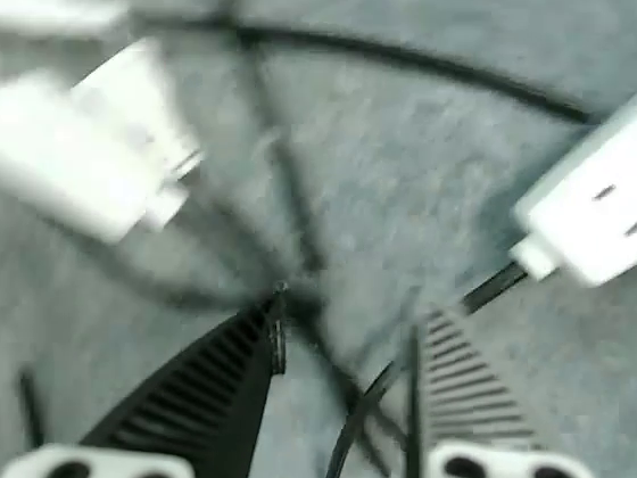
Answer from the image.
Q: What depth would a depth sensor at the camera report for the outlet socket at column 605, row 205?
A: 13.0 centimeters from the camera.
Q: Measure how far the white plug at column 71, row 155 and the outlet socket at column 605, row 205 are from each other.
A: About 14.0 centimeters, straight-line.
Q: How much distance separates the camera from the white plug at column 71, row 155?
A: I'd say 14.0 centimeters.
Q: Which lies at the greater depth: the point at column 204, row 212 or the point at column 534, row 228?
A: The more distant is the point at column 204, row 212.
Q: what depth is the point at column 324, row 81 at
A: The depth is 14.8 centimeters.
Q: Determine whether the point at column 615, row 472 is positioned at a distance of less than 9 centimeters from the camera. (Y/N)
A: N
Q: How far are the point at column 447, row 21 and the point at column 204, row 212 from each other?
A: approx 9.1 centimeters
